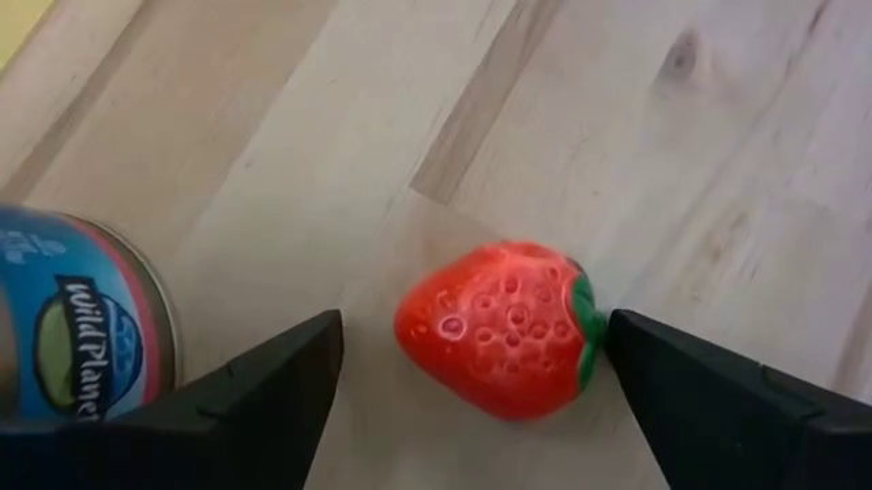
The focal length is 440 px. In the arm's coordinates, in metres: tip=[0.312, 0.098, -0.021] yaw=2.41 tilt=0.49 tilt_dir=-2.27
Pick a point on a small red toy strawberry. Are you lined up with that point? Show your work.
Small red toy strawberry: pixel (497, 327)
Going straight down, the gripper lands at: (480, 326)
Error right in the picture: about 0.003 m
Error up in the picture: about 0.000 m
Picture right, in the arm's axes = (cos(yaw), sin(yaw)) = (cos(2.41), sin(2.41)) = (-0.744, 0.668)
Picture up, in the arm's axes = (-sin(yaw), cos(yaw)) = (-0.668, -0.744)
Move = error right * picture right + error up * picture up = 0.003 * (-0.744, 0.668) + 0.000 * (-0.668, -0.744) = (-0.002, 0.002) m
Goal = tip + move = (0.312, 0.098) + (-0.002, 0.002) = (0.310, 0.100) m
Distance to move = sqrt((-0.002)^2 + 0.002^2) = 0.003 m
Lined up (within 0.02 m)? 0.003 < 0.02, so yes
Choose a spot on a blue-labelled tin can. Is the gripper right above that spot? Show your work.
Blue-labelled tin can: pixel (75, 334)
Going straight down, the gripper lands at: (480, 326)
Error right in the picture: about -0.079 m
Error up in the picture: about -0.001 m
Picture right, in the arm's axes = (cos(yaw), sin(yaw)) = (cos(2.41), sin(2.41)) = (-0.744, 0.668)
Picture up, in the arm's axes = (-sin(yaw), cos(yaw)) = (-0.668, -0.744)
Move = error right * picture right + error up * picture up = -0.079 * (-0.744, 0.668) + (-0.001) * (-0.668, -0.744) = (0.059, -0.052) m
Goal = tip + move = (0.312, 0.098) + (0.059, -0.052) = (0.371, 0.046) m
Distance to move = sqrt(0.059^2 + (-0.052)^2) = 0.079 m
Lined up (within 0.02 m)? 0.079 >= 0.02, so no
